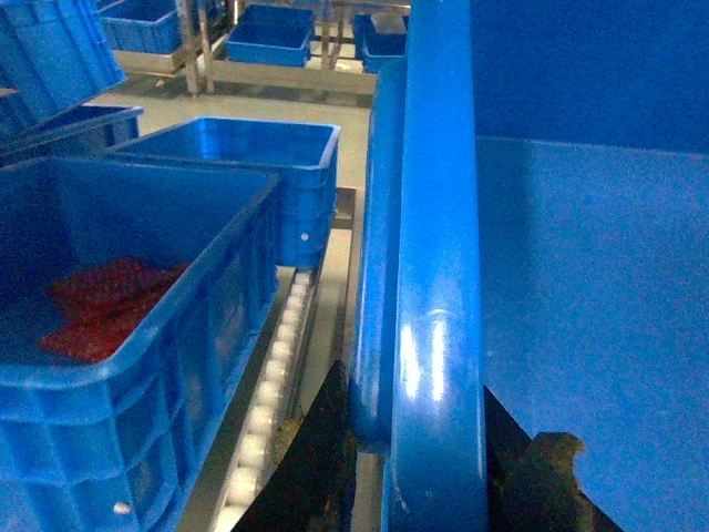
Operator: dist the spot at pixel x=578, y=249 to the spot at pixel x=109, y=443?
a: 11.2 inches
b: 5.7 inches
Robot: a: 11.2 inches
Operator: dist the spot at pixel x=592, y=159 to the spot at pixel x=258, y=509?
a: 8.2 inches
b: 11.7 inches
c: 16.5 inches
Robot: b: 11.7 inches
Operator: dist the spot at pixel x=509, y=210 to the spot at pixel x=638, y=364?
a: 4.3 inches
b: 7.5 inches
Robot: a: 4.3 inches
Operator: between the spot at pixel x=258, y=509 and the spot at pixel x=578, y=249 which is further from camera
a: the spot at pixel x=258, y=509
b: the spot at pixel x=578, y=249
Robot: b: the spot at pixel x=578, y=249
